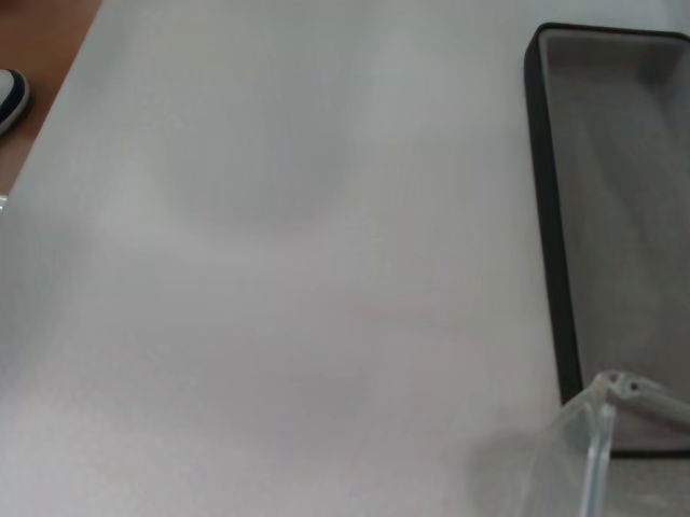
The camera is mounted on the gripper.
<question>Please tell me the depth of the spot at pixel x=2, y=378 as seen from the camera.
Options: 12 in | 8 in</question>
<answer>8 in</answer>
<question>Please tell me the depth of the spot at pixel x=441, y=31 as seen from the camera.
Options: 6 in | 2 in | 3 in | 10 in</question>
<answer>10 in</answer>
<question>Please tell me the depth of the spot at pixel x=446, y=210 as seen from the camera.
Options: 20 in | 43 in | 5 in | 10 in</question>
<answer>10 in</answer>
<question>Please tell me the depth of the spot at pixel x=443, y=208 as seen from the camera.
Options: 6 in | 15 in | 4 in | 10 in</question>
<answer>10 in</answer>
